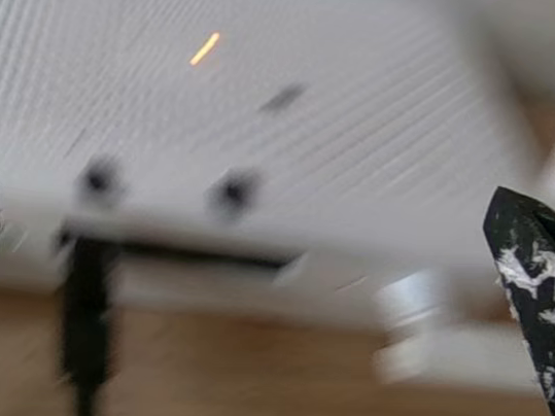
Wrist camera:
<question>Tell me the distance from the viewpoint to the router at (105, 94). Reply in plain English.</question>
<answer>The z-distance from the camera to the router at (105, 94) is 6.3 in.</answer>
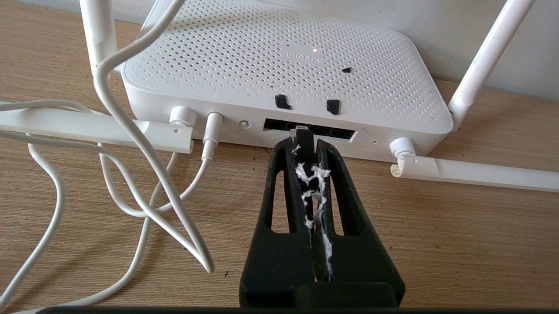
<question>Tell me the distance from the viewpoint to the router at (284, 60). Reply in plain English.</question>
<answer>The z-distance from the camera to the router at (284, 60) is 7.3 in.</answer>
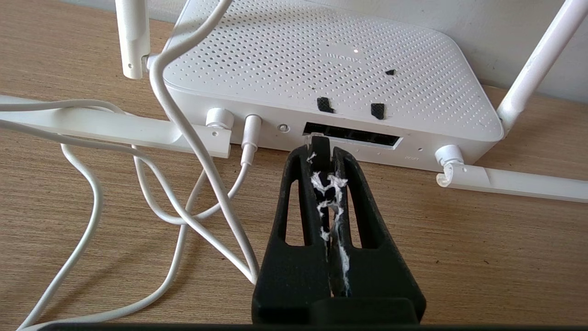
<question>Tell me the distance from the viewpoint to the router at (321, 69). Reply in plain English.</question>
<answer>The z-distance from the camera to the router at (321, 69) is 7.0 in.</answer>
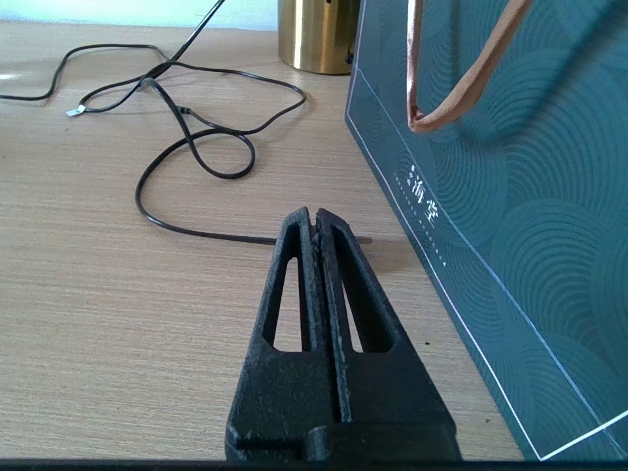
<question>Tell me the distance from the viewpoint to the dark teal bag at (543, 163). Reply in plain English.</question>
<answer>The z-distance from the camera to the dark teal bag at (543, 163) is 7.1 in.</answer>
